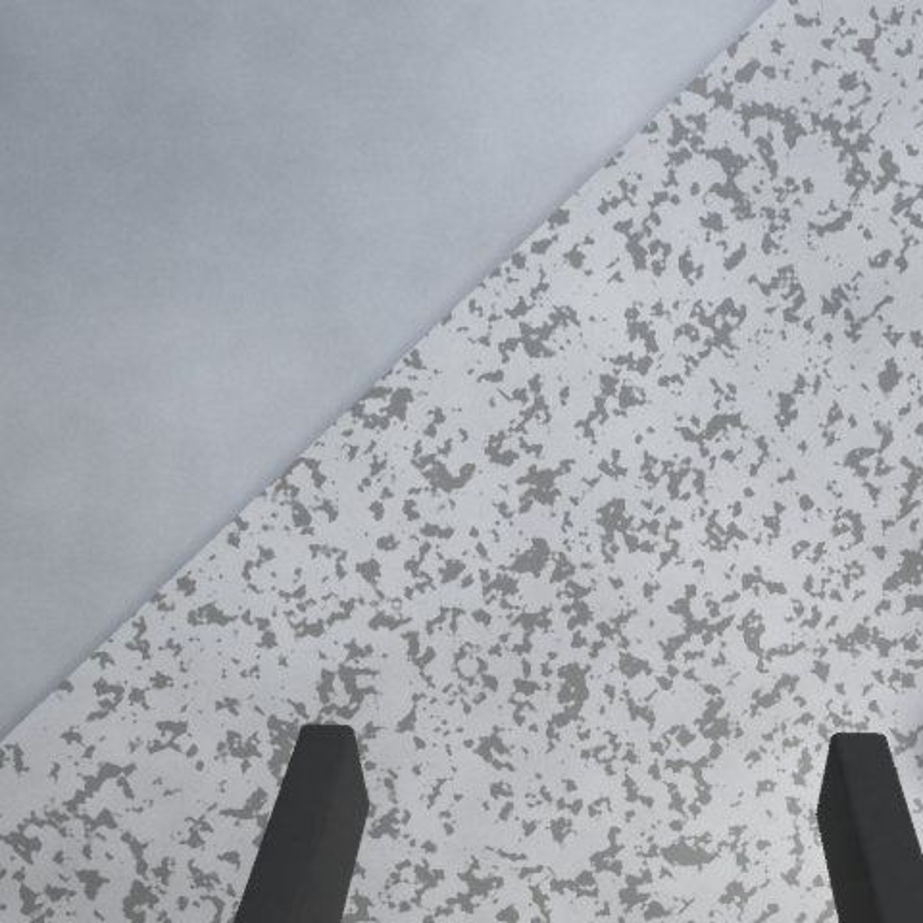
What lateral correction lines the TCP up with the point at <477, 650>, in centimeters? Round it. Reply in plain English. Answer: About 3cm to the left.
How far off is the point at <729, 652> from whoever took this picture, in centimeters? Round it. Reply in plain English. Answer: The camera is 24cm from the point at <729, 652>.
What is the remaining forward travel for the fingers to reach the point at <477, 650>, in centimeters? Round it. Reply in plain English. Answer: Around 9cm to go.
